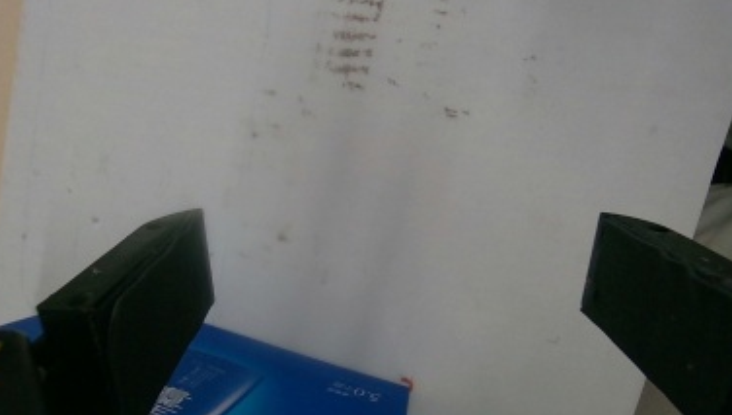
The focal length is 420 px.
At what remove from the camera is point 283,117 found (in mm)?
298

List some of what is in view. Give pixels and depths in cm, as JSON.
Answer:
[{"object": "sheet", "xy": [429, 223], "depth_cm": 28.7}, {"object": "box", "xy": [273, 398], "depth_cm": 24.4}]

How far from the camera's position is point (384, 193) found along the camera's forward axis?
290 millimetres

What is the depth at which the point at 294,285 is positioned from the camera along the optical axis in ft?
0.995

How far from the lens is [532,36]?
10.66 inches

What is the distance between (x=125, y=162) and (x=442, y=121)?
0.785 ft

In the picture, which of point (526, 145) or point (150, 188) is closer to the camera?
point (526, 145)

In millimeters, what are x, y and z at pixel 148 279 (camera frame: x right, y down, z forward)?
(-38, 13, 72)

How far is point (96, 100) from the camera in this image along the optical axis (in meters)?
0.319

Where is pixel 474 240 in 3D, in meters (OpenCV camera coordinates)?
(0.072, 0.022, 0.283)

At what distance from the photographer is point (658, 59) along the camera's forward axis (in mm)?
261

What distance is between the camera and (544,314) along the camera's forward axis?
0.279 m

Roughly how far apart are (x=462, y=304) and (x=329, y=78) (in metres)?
0.178

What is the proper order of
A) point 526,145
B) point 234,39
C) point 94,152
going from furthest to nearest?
point 94,152
point 234,39
point 526,145

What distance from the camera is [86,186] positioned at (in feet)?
1.068

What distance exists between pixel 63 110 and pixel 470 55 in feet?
1.016

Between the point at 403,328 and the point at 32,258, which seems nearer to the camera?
the point at 403,328
